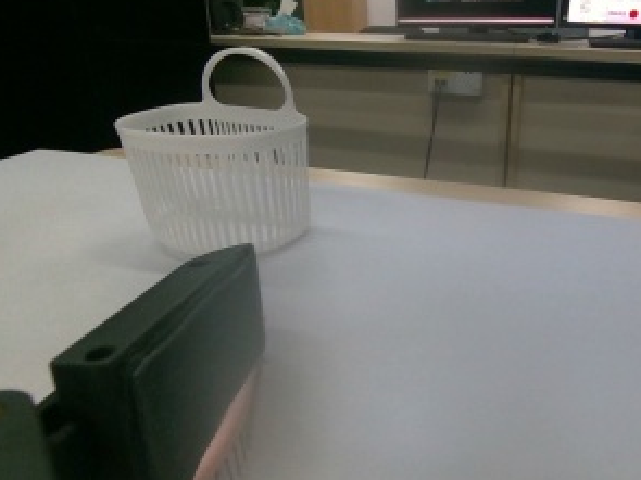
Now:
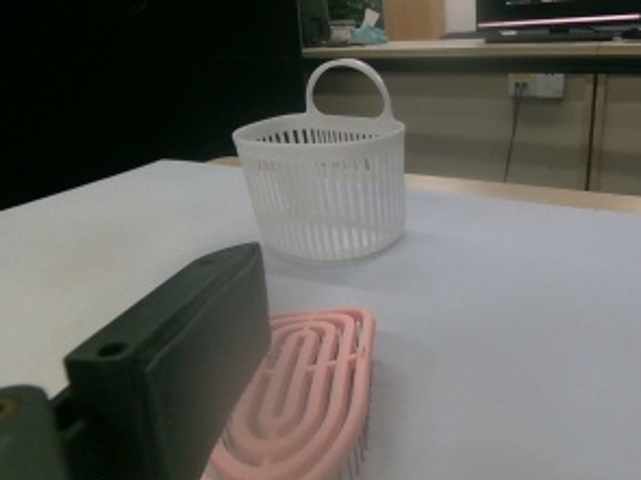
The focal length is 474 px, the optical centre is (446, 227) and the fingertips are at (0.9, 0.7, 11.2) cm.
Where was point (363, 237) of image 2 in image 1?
[264, 233]
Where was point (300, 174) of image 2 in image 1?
[194, 167]
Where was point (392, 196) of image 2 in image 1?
[294, 190]
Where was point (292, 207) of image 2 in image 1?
[184, 201]
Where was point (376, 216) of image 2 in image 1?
[278, 210]
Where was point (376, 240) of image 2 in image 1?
[278, 235]
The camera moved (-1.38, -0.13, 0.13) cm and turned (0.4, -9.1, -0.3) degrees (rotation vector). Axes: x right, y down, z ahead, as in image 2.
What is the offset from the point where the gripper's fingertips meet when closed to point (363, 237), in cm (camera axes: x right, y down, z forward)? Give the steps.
Match in image 1: (264, 233)
Lens distortion: small, but the shift is too small to rely on once the turn is undone
Depth by eye ≈ 36.0 cm
Right of the camera = (x - centre x) * depth / focal length = (363 - 446) * 36.0 / 474 = -6.3 cm
Down from the camera = (y - centre y) * depth / focal length = (237 - 227) * 36.0 / 474 = 0.8 cm
Offset = (right, down, depth) - fingertips = (-6.3, 0.8, 36.0) - (0.9, 0.7, 11.2) = (-7.2, 0.1, 24.8) cm
Would the fingertips close on that exact spot? no
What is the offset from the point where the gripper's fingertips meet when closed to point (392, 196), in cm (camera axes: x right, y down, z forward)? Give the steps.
Match in image 1: (294, 190)
Lens distortion: small
Corrected for the turn = (294, 190) rotated by (-0.4, 9.1, 0.3) degrees = (374, 194)
Shift in x = 374 - 392 = -18 px
Pixels from centre = 374 - 446 = -72 px
Depth = (focal length * move right - pixels from centre * move ahead) / shift = (474 * (-1.38) - (-72) * 0.13) / (-18) = (-654.12 - (-9.36)) / (-18) = -644.76 / (-18) = 35.8 cm
Right of the camera = (x - centre x) * depth / focal length = (392 - 446) * 35.8 / 474 = -4.1 cm
Down from the camera = (y - centre y) * depth / focal length = (196 - 227) * 35.8 / 474 = -2.3 cm
Offset = (right, down, depth) - fingertips = (-4.1, -2.3, 35.8) - (0.9, 0.7, 11.2) = (-5.0, -3.0, 24.6) cm
Would the fingertips close on that exact spot? no
